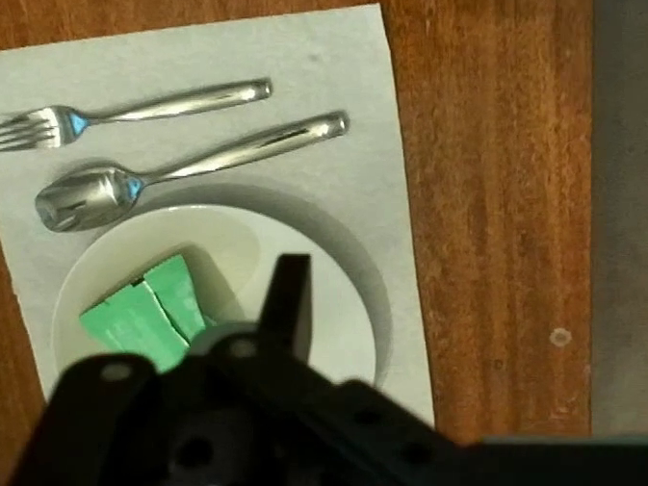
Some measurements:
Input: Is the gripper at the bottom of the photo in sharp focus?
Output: No, the gripper looks dark and blurry.
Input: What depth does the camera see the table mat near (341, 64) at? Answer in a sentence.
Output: The z-distance from the camera to the table mat near (341, 64) is 0.443 m.
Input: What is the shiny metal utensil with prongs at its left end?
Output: It is a fork.
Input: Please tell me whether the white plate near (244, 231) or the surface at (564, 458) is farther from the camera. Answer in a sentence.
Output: Of the white plate near (244, 231) and the surface at (564, 458), the more remote from the camera is the white plate near (244, 231).
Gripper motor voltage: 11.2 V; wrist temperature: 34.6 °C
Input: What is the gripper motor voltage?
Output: The gripper motor voltage is 11.2 V.
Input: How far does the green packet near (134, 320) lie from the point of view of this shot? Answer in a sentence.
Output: In camera coordinates, the green packet near (134, 320) has a depth of 0.486 m.
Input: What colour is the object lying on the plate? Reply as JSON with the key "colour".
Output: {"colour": "green"}
